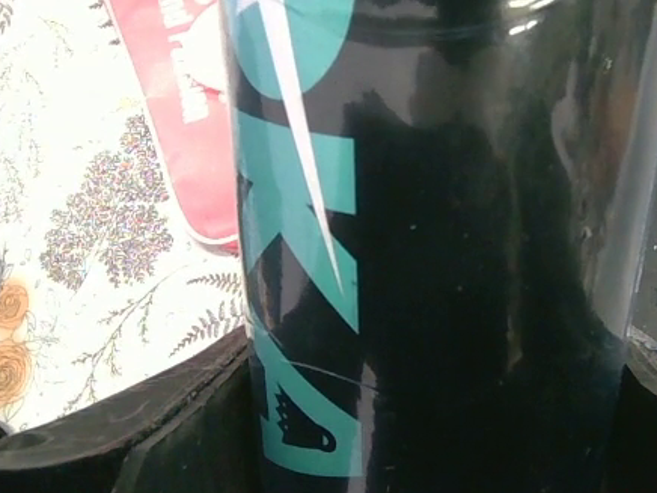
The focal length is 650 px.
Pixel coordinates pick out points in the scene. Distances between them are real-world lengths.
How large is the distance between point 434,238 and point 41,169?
43.4 centimetres

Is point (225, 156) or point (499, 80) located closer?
point (499, 80)

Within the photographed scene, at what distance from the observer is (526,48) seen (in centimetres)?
6.5

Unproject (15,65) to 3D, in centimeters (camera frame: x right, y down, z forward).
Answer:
(-21.2, -12.6, 49.3)

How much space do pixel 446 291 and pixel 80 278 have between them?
385mm

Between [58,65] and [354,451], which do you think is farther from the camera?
[58,65]

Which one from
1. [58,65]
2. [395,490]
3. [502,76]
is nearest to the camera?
[502,76]

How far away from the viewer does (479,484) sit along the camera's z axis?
84mm

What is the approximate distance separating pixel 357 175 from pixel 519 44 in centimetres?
2.3

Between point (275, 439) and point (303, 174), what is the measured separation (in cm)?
3.1

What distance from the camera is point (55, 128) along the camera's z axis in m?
0.465

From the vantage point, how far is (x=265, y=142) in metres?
0.079

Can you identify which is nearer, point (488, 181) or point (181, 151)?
point (488, 181)

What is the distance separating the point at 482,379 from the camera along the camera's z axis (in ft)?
0.260

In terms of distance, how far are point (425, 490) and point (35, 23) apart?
0.503m

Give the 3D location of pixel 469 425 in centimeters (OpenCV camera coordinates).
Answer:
(1.8, 2.3, 8.2)

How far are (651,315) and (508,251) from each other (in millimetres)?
270

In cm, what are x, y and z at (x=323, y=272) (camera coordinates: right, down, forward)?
(0.0, 0.3, 8.1)

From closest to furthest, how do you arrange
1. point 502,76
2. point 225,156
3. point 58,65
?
point 502,76 < point 225,156 < point 58,65

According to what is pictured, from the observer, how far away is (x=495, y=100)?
68 millimetres

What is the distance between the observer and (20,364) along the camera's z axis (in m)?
0.423

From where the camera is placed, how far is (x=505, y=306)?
0.076m

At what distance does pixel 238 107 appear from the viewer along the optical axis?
0.082 m
